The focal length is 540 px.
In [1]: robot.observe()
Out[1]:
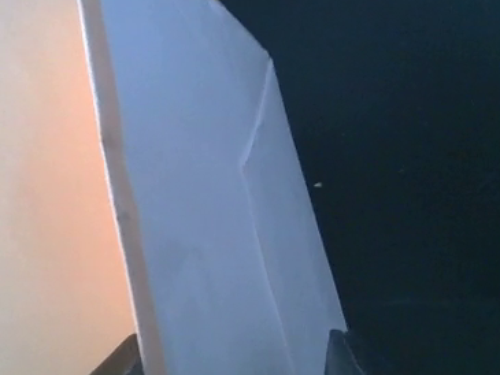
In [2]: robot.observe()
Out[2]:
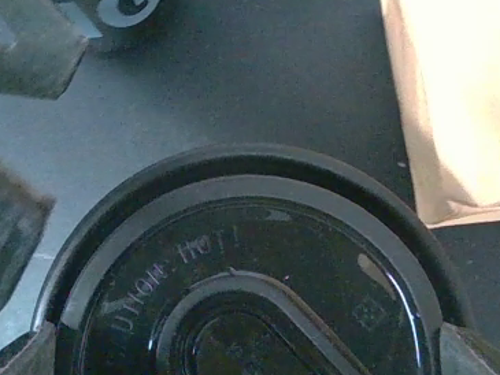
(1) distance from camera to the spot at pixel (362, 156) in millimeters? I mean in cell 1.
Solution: Approx. 207 millimetres
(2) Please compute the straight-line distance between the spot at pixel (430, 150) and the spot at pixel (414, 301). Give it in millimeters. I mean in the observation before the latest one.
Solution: Approx. 54 millimetres
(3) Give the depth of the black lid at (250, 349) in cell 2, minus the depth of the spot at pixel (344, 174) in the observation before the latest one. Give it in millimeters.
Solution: -110 millimetres
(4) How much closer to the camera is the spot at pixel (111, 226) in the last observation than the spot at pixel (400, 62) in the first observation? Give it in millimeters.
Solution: 102 millimetres
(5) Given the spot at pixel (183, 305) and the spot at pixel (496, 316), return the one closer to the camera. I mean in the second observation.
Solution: The spot at pixel (183, 305)
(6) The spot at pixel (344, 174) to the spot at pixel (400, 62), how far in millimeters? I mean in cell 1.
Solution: Approx. 48 millimetres
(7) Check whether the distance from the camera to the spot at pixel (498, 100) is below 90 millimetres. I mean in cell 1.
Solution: No
